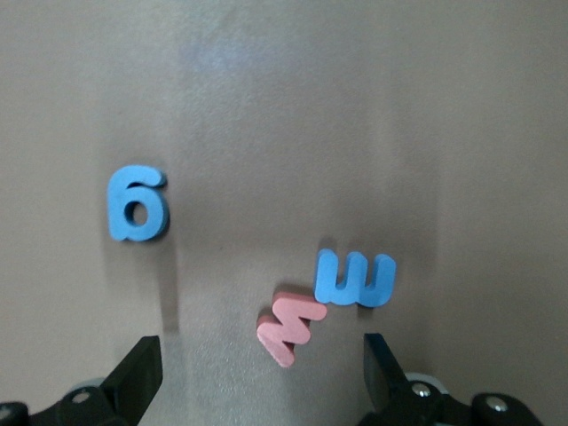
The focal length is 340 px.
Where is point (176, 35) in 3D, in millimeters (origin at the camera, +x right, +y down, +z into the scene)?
(-47, -77, 147)

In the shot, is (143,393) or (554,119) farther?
(554,119)

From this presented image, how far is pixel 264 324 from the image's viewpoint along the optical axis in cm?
15.9

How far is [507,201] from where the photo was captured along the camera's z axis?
16.5 centimetres

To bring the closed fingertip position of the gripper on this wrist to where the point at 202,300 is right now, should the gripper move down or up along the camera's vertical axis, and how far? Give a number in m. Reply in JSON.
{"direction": "up", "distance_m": 0.019}

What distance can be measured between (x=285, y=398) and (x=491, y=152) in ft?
0.52

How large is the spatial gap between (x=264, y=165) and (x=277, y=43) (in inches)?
2.11

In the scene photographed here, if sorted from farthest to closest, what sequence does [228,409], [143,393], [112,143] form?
[228,409] → [112,143] → [143,393]

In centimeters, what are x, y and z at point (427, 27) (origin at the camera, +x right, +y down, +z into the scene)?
(6.3, -8.4, 15.3)

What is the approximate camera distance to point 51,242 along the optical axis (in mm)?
156

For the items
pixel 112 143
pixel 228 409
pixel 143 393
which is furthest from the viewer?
pixel 228 409

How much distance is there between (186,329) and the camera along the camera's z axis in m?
0.17

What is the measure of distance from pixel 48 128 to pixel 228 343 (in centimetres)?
12.7

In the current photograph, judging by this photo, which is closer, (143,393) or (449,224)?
(143,393)

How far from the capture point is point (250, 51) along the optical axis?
0.490 feet

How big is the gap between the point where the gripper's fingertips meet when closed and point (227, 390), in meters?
0.03

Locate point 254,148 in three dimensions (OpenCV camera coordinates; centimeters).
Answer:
(-1.4, -3.0, 15.5)

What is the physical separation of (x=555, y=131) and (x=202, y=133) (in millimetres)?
166

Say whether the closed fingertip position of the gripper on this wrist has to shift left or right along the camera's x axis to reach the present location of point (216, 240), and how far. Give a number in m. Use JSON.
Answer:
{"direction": "left", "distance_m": 0.022}

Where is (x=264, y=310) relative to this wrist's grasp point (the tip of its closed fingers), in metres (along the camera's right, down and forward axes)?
(0.000, -0.014, 0.002)

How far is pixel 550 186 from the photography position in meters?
0.17

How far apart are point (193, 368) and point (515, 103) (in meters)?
0.20

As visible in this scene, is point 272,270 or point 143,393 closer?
point 143,393

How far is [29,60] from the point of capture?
145mm

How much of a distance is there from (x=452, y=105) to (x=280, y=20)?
0.284 feet

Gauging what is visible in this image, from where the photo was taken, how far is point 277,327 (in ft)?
0.52

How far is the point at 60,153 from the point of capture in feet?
0.49
